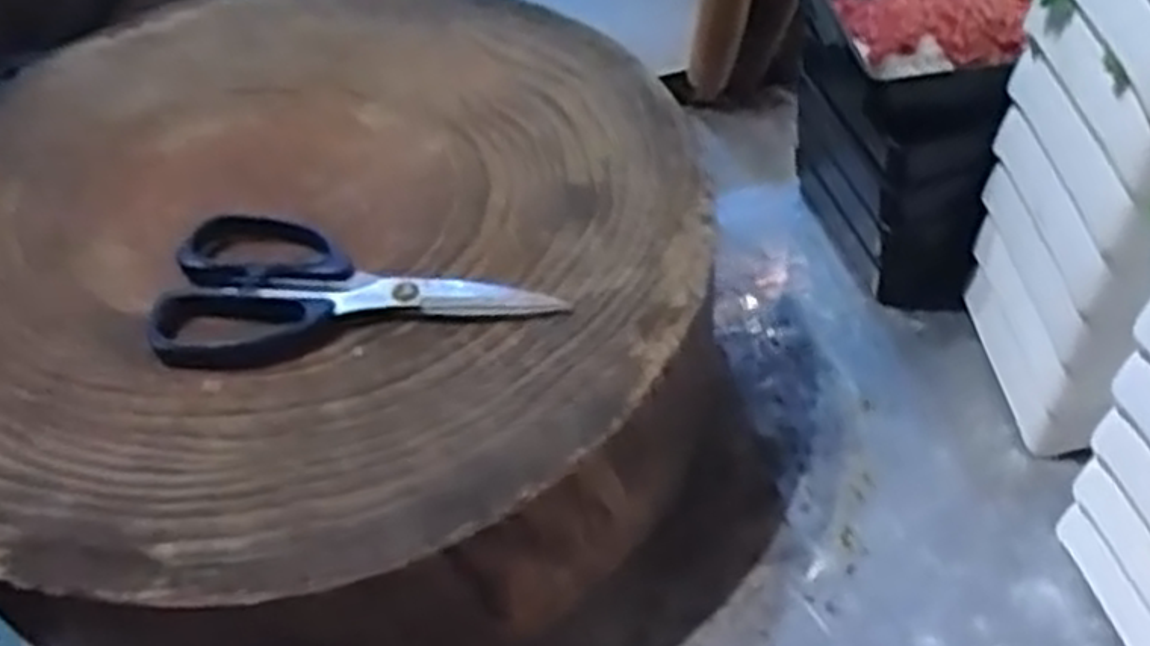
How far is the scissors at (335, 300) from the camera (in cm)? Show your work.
Edge pixels: (154, 305), (571, 305)
Physical size parallel to the image plane ≈ 19.5 cm
Apparent size = 571 - 154 = 417 px
Focal length ≈ 1130 px
Distance from the camera = focal length · physical size / apparent size = 1130 · 19.5 / 417 = 52.8 cm
